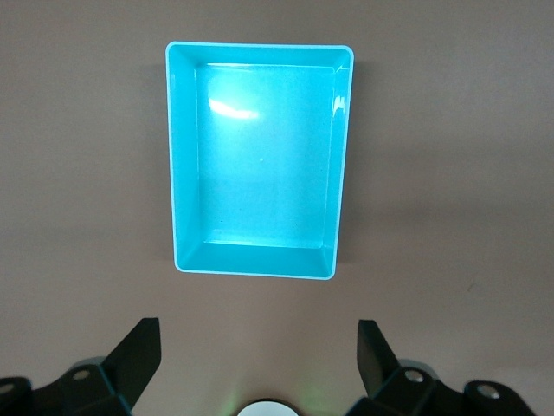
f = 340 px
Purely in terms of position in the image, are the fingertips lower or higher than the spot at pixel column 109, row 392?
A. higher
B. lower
A. higher

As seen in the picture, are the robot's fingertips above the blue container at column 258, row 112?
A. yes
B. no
B. no

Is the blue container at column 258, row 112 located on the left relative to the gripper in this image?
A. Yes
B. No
A. Yes

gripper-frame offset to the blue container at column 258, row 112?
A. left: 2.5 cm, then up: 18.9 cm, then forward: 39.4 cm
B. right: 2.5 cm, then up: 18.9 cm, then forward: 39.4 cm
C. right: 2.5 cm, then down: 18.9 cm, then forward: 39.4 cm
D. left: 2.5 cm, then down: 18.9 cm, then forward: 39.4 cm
A. left: 2.5 cm, then up: 18.9 cm, then forward: 39.4 cm

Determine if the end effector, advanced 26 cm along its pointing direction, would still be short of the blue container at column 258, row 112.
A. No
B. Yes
B. Yes

